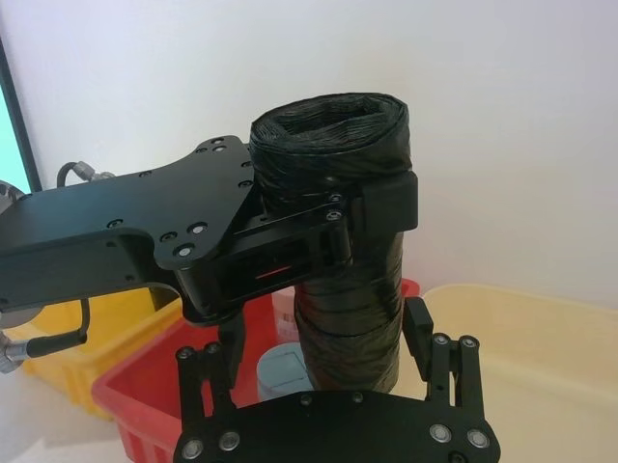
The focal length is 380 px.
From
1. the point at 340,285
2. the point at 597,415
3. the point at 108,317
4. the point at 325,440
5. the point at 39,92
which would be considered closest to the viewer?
the point at 325,440

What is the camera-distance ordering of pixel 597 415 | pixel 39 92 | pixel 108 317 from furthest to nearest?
pixel 39 92, pixel 108 317, pixel 597 415

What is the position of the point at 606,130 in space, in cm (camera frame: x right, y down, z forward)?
(24.3, -8.2, 30.4)

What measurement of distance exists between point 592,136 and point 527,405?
0.747 feet

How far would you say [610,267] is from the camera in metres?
0.341

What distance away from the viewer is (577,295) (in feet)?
1.197

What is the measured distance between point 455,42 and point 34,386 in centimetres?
49.7

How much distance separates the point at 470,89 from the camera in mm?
336

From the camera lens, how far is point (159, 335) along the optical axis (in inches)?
12.27

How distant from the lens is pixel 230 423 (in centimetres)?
10.6

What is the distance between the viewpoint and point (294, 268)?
0.390 ft

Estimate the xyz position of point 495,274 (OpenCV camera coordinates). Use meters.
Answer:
(0.199, 0.044, 0.394)

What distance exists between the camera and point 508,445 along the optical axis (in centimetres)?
28.2

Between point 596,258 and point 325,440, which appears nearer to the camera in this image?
point 325,440

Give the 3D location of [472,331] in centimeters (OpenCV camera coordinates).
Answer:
(15.7, 9.3, 35.4)

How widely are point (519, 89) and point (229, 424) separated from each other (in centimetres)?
34.3

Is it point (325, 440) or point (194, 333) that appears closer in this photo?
point (325, 440)

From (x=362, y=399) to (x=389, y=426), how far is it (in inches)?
0.44

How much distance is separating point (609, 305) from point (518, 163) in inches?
6.43

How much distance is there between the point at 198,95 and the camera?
0.498 meters

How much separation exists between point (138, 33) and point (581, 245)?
57.9 centimetres

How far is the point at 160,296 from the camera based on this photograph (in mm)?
443

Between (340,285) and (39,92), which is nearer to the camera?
(340,285)
